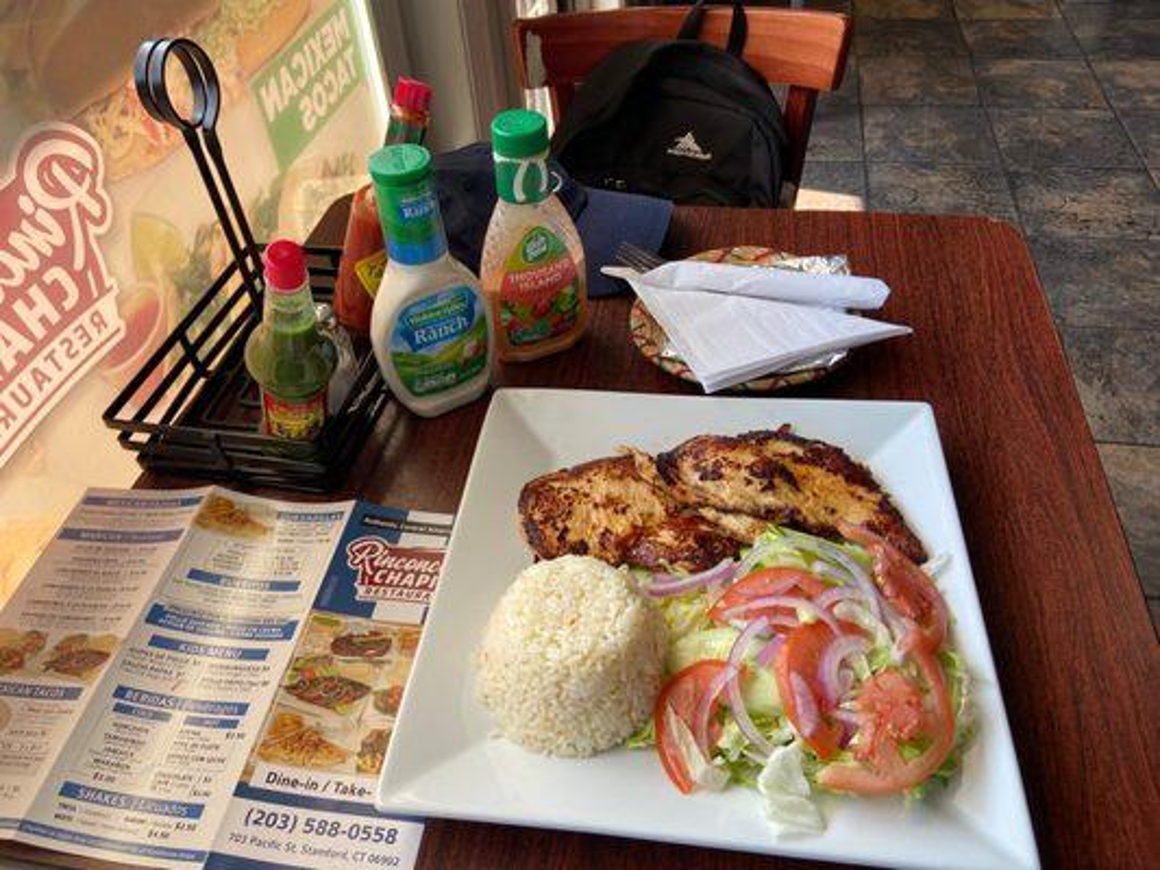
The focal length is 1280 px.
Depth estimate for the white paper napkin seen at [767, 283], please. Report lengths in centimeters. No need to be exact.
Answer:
Approx. 78 cm.
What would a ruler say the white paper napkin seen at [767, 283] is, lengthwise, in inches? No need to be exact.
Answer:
Approx. 7 in.
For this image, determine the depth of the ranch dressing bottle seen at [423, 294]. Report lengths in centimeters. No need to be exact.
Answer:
Approx. 70 cm.
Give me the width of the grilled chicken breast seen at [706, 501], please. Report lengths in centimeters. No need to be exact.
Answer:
Approx. 7 cm.
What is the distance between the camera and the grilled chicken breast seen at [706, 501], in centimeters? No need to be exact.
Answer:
Approx. 68 cm.
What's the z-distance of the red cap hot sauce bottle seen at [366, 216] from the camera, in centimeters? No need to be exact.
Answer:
Approx. 76 cm.
